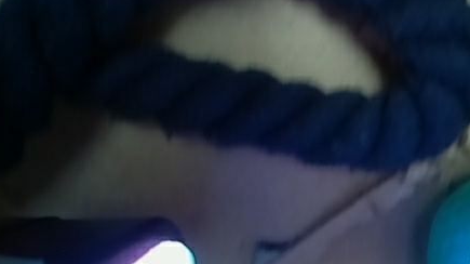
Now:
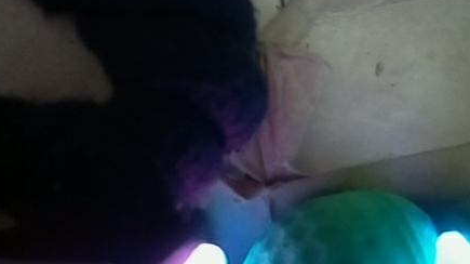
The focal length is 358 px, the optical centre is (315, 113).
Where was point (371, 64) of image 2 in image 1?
out of view
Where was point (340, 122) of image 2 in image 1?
out of view
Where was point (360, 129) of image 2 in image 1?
out of view
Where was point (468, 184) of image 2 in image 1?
out of view
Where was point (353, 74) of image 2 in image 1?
out of view
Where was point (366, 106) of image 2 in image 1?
out of view
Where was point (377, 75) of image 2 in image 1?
out of view
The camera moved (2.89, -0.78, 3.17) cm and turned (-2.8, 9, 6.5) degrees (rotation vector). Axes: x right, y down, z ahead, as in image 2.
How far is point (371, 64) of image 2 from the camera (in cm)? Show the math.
Match in image 1: out of view, so can't triangulate
Estimated depth ≈ 6.2 cm
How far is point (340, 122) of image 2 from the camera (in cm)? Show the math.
Match in image 1: out of view, so can't triangulate
Estimated depth ≈ 6.3 cm
